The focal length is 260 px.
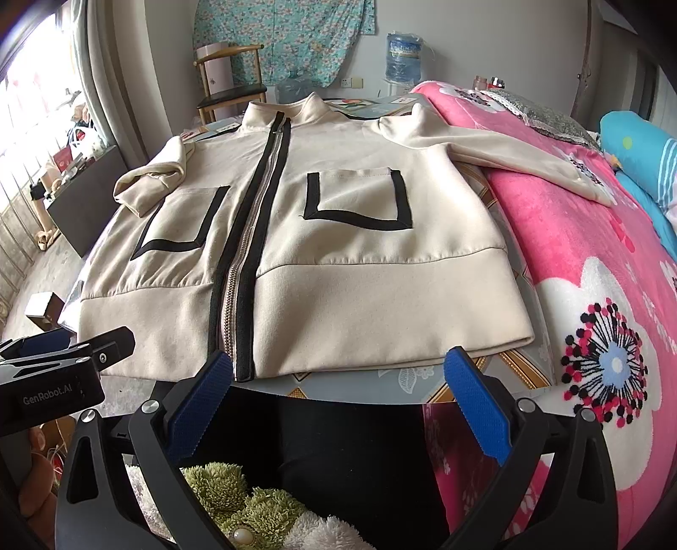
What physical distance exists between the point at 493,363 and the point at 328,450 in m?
0.165

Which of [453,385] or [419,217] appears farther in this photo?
[419,217]

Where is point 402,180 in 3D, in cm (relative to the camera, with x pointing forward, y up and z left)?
(29.9, 12.4, -8.2)

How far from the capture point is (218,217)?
0.269 meters

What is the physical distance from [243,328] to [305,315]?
0.155 feet

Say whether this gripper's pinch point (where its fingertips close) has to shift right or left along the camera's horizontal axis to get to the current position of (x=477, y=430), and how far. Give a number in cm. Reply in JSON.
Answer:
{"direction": "right", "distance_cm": 5.0}

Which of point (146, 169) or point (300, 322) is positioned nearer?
point (300, 322)

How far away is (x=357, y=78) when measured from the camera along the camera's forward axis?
1561 mm

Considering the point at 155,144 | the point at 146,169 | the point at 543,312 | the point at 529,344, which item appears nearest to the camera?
the point at 529,344

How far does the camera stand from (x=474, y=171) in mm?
319

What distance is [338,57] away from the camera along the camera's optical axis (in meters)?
1.408

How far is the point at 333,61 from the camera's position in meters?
1.438

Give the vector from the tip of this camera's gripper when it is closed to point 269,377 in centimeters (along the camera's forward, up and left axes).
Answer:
(3.9, -3.0, 4.7)

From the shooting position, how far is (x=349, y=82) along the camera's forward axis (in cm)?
159.6

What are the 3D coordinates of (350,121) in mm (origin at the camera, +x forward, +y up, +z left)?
(431, 304, -29)

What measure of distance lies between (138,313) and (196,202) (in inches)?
6.57

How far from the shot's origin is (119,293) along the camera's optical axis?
20.7 centimetres

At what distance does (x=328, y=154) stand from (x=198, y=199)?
194 mm

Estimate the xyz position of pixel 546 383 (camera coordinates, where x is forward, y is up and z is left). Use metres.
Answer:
(0.152, -0.085, -0.175)

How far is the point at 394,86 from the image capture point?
1.470 metres

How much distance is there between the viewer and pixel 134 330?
182 mm

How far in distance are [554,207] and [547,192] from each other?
3.7 cm

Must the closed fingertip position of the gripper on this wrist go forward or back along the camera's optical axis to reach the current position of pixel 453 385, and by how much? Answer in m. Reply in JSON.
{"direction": "back", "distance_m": 0.032}

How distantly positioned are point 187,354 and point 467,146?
1.578 ft

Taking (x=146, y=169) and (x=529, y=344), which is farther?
(x=146, y=169)

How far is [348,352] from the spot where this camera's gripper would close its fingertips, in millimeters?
48

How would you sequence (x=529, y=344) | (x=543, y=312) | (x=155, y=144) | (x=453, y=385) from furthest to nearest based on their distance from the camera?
(x=155, y=144) → (x=543, y=312) → (x=529, y=344) → (x=453, y=385)
